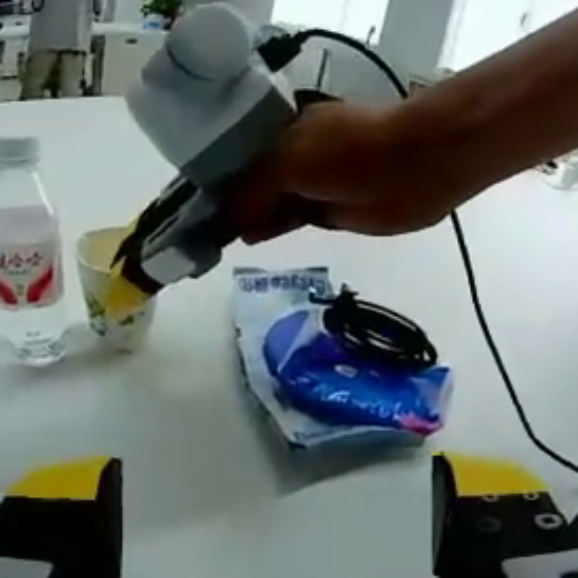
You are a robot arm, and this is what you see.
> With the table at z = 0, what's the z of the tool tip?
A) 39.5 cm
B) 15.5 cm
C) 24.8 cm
B
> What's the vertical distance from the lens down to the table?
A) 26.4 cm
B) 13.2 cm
A
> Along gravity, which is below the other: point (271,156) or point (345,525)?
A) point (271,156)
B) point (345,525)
B
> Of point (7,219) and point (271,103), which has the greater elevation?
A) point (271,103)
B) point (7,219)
A
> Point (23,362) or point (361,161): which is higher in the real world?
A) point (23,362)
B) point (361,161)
B
